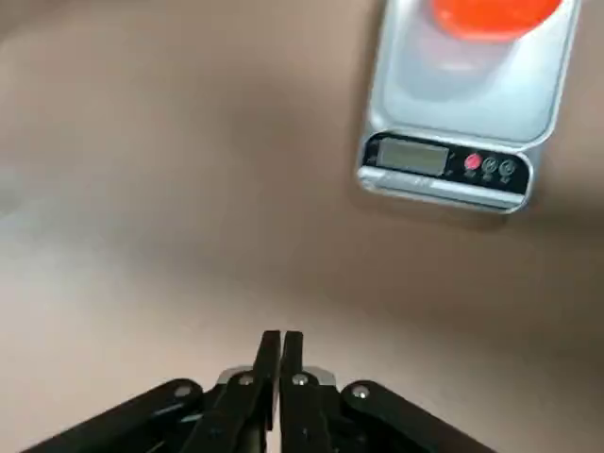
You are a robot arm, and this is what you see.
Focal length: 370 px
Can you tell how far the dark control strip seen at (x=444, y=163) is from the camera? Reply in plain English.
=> About 30.9 centimetres.
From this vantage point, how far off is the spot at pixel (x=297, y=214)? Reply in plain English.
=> 34.1 centimetres or so.
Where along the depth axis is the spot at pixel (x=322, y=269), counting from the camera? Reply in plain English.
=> Estimated at 34.3 centimetres.
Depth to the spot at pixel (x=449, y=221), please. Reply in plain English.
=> Maybe 33.2 centimetres.
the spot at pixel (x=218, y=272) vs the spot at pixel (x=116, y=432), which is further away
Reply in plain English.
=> The spot at pixel (x=218, y=272), by depth.
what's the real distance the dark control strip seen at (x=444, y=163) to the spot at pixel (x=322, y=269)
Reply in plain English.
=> Somewhere around 14.2 centimetres.
